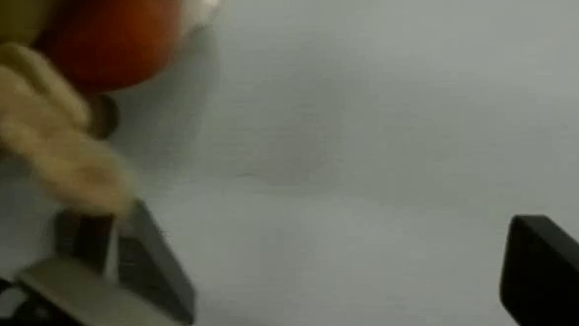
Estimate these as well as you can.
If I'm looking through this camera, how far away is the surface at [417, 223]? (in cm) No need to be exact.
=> 46 centimetres
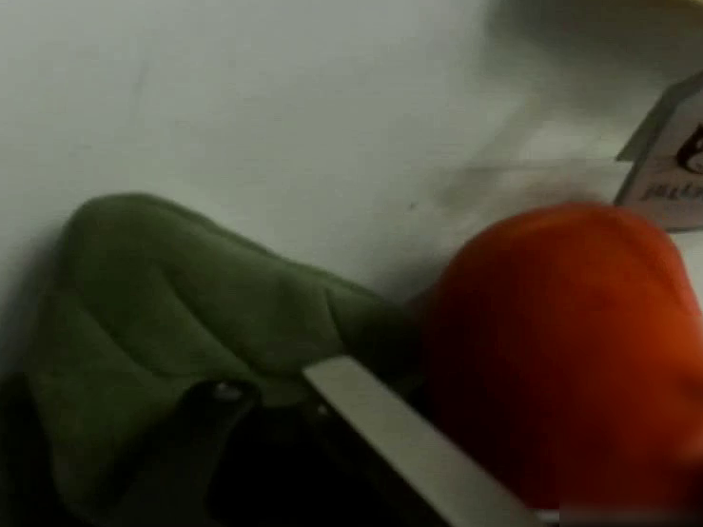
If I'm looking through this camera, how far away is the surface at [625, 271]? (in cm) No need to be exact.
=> 12 centimetres
